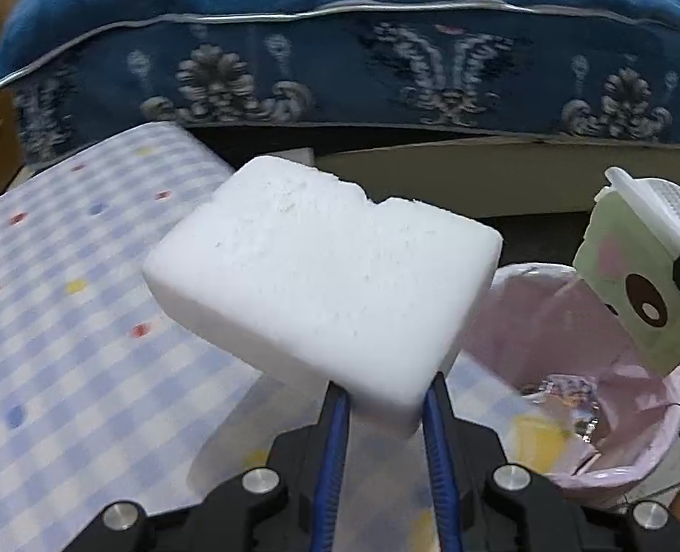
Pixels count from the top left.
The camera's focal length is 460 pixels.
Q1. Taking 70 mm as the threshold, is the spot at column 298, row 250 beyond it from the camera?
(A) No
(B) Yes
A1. (B)

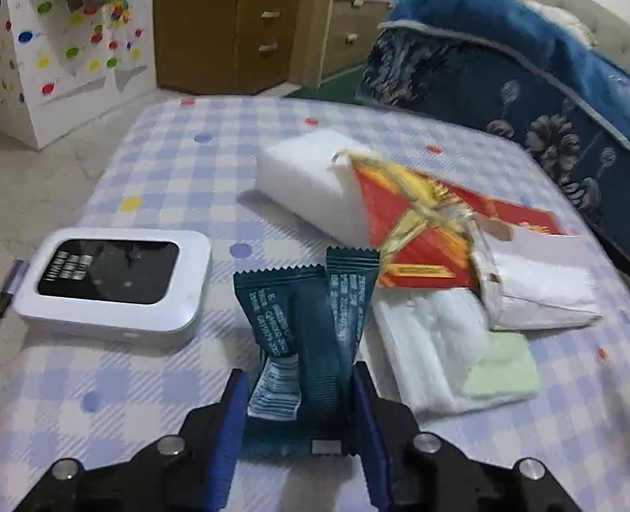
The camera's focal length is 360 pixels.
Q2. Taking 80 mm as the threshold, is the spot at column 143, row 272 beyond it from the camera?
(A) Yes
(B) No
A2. (A)

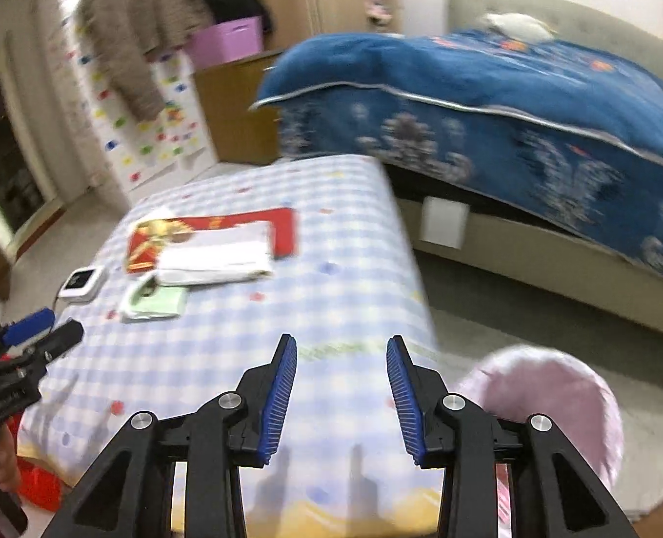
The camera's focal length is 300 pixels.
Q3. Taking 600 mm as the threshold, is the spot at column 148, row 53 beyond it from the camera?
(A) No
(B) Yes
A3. (B)

